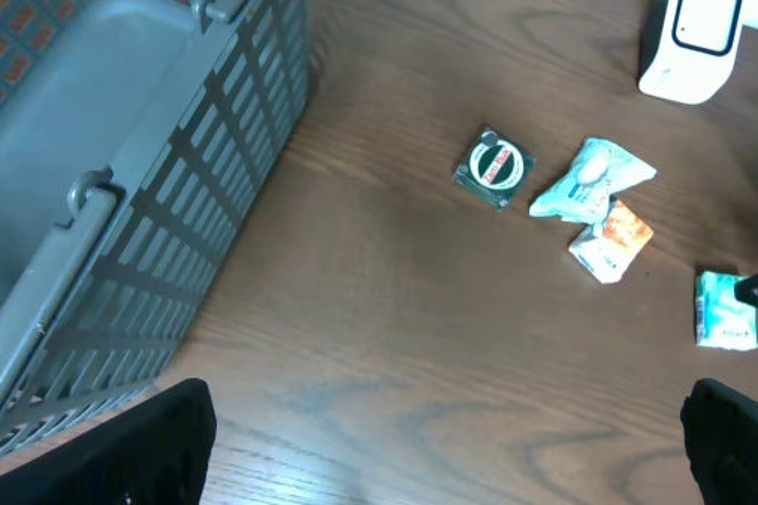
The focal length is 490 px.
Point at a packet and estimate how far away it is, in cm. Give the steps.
Position in the image: (609, 171)
Opposite edges: (567, 220), (626, 150)
Apparent size = sqrt((626 - 567)^2 + (220 - 150)^2) = 92 px
Real size ≈ 9.7 cm
Depth = focal length * real size / apparent size = 490 * 9.7 / 92 = 51.7 cm
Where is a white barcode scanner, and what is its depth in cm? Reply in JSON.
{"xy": [695, 21], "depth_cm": 51.4}
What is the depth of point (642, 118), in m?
0.564
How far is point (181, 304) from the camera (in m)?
0.371
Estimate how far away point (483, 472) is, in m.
0.443
